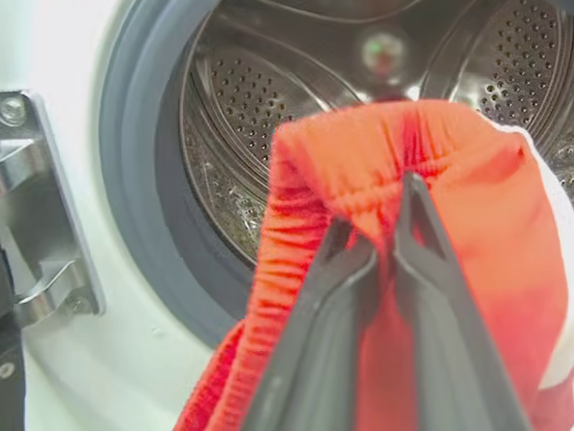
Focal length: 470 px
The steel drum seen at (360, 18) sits 57.0 cm from the camera.
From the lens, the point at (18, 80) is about 27.0 cm away.
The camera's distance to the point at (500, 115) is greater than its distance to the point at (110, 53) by 35.2 cm.
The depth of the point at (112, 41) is 25.2 cm.
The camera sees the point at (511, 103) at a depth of 59.3 cm.
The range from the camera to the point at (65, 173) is 29.6 cm.
